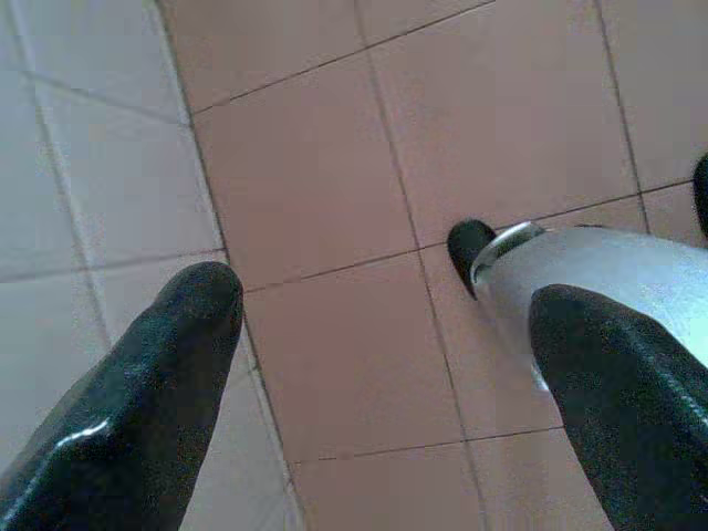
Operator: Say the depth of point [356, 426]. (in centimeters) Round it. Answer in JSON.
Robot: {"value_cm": 70}
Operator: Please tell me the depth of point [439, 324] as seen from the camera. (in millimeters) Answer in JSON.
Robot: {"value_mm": 652}
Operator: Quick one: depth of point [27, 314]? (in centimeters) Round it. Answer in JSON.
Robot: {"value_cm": 38}
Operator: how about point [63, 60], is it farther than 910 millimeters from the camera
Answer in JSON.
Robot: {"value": false}
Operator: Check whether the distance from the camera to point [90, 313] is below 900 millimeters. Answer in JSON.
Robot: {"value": true}
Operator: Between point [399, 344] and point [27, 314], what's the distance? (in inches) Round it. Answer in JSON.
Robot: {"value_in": 18}
